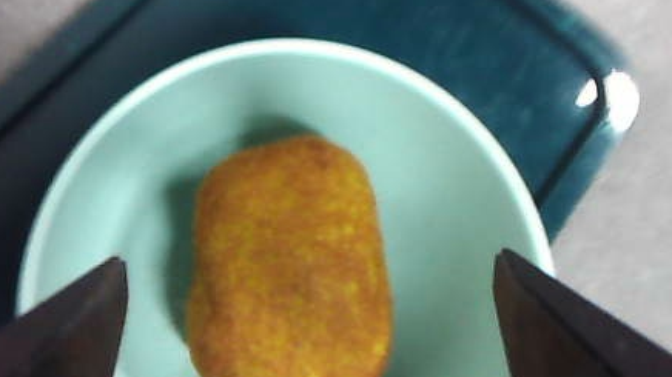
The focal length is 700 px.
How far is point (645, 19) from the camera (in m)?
0.272
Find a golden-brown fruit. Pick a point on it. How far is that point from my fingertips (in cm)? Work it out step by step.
Where the fingertips would meet: at (319, 273), depth: about 12.3 cm
Golden-brown fruit: at (290, 296), depth: about 16.8 cm
Ahead = object depth - fingertip depth = 16.8 - 12.3 = 4.5 cm
Right of the fingertips: about -0.7 cm
Down from the fingertips: about 1.6 cm
Straight-line distance = sqrt(ahead^2 + right^2 + down^2) = sqrt(4.5^2 + (-0.7)^2 + 1.6^2) = 4.8 cm
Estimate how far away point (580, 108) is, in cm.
25.1
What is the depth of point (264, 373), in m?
0.165
